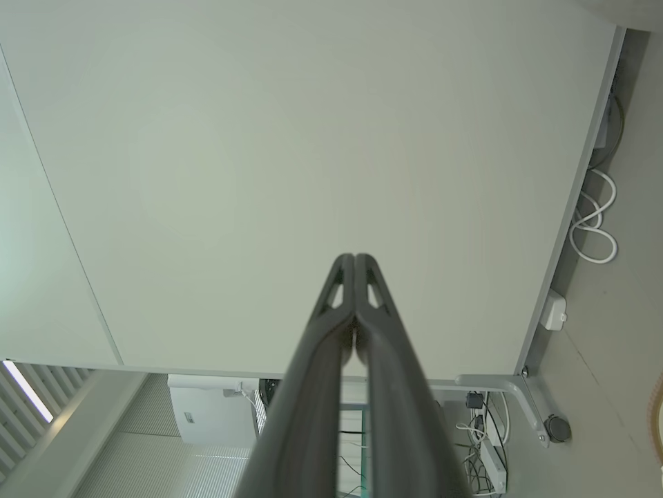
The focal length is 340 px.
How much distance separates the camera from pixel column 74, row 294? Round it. 92 cm
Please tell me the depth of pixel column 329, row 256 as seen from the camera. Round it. 81 cm
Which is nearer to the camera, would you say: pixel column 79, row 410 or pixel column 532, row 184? pixel column 532, row 184
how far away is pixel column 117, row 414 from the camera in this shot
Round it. 287 cm
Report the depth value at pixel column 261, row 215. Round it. 77 cm
